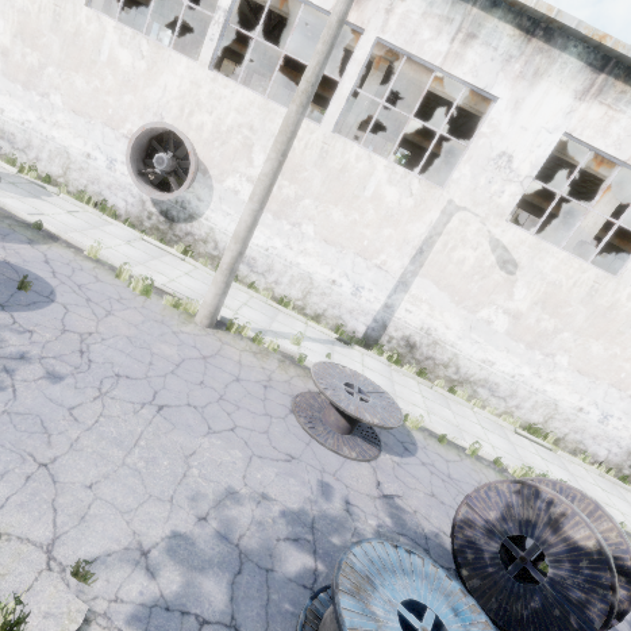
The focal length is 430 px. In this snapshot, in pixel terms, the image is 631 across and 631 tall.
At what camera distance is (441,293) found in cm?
1412

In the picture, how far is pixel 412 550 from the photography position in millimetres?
5312

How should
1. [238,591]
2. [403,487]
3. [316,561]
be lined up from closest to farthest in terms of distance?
[238,591] < [316,561] < [403,487]

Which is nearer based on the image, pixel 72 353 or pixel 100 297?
pixel 72 353

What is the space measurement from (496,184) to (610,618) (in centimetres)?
1087

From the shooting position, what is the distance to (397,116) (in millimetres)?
29644

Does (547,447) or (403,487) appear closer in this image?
(403,487)

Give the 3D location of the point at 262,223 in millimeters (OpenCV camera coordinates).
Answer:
(-1764, -2914, 13923)

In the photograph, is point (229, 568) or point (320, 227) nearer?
point (229, 568)

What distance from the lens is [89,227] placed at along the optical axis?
12.3 meters

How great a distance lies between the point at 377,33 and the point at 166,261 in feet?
28.4

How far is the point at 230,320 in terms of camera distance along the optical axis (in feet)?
34.4

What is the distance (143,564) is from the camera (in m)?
4.31

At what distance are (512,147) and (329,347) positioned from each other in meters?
7.57

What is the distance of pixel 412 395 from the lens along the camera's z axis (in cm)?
1292

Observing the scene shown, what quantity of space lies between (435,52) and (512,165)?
12.3 ft

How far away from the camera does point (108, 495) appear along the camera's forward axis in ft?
15.8

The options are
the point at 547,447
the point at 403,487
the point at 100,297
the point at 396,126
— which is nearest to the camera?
the point at 403,487

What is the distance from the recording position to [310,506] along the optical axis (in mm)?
6438

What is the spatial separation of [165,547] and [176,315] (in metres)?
6.18

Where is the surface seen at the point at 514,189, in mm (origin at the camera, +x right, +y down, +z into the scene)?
(5578, -3545, 13175)

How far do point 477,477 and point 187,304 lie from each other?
7916 mm

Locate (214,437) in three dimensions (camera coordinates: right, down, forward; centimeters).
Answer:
(-165, 197, 673)
